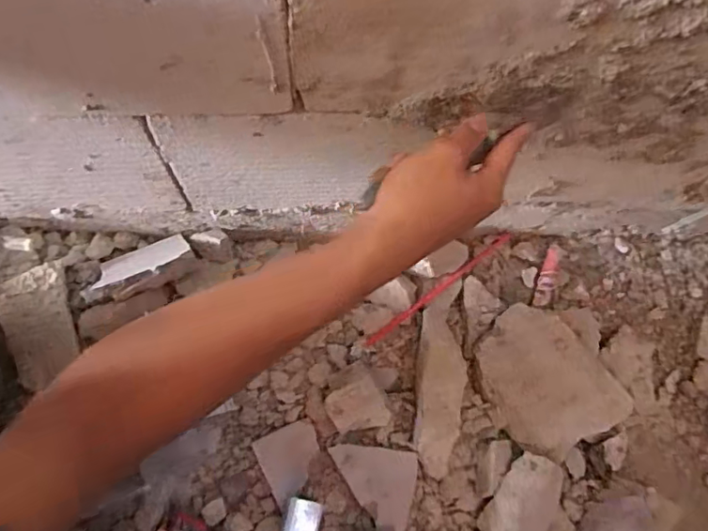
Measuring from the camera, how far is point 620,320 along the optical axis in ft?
2.698

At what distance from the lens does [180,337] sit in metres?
0.342

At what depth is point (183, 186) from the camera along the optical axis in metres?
0.586

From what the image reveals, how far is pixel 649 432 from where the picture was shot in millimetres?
773

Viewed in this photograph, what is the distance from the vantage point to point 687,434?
78.3cm

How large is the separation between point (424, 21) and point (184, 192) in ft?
1.113

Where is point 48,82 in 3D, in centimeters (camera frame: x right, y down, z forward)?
(-22.8, -13.7, 40.9)

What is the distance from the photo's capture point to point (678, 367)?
807 mm

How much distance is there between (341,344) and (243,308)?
1.361 ft

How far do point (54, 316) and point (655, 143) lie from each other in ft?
2.257

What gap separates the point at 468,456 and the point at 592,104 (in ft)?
1.534

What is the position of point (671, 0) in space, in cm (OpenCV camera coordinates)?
(20.7, -17.3, 35.8)

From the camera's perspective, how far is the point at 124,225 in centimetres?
68.6

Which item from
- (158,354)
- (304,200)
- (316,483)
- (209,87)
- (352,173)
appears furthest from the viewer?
(316,483)

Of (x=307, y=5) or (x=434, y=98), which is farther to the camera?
(x=434, y=98)

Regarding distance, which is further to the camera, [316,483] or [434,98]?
[316,483]

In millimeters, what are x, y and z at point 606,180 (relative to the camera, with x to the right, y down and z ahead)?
(291, -98, 634)

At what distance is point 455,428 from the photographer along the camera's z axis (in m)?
0.670

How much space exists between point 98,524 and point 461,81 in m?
0.630

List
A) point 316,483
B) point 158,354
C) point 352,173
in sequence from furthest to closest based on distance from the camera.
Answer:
point 316,483
point 352,173
point 158,354

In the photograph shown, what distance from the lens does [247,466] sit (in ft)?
2.335

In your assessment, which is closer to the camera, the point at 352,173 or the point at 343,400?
the point at 352,173

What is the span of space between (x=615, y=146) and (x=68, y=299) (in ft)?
2.114
